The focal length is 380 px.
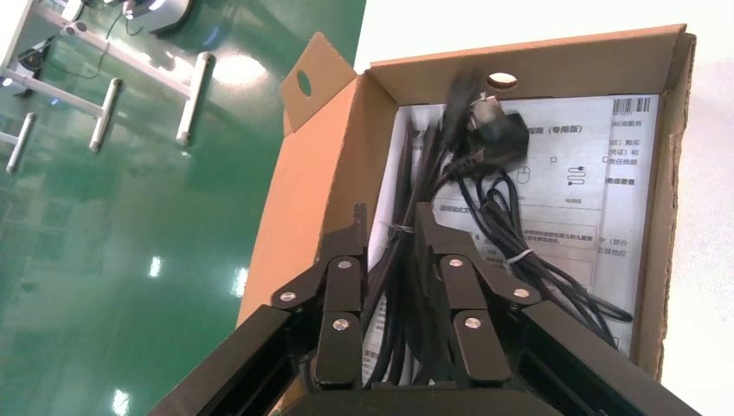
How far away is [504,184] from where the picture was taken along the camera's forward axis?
245mm

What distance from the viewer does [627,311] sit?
196 millimetres

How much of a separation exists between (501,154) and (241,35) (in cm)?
204.5

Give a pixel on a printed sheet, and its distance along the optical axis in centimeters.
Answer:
(605,174), 21.9 centimeters

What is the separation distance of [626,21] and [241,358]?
0.294 m

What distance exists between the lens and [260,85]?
69.75 inches

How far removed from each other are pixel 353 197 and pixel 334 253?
0.154m

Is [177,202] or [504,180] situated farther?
[177,202]

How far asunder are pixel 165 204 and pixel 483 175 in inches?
75.23

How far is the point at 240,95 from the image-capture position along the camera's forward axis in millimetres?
1812

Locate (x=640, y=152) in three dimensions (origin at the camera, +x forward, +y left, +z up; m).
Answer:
(0.212, -0.155, 0.034)

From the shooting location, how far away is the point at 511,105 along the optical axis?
25.8 centimetres

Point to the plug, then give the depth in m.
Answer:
(498, 130), 0.230 m

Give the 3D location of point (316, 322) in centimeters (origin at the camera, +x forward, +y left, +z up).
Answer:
(11.1, 1.5, -3.3)

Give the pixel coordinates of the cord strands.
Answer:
(407, 261)

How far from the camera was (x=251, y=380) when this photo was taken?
0.088m

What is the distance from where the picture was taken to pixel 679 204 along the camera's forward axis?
8.09 inches

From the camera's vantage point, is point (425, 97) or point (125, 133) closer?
point (425, 97)

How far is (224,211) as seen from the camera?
1.647m

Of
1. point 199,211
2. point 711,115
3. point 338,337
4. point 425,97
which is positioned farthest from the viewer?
point 199,211
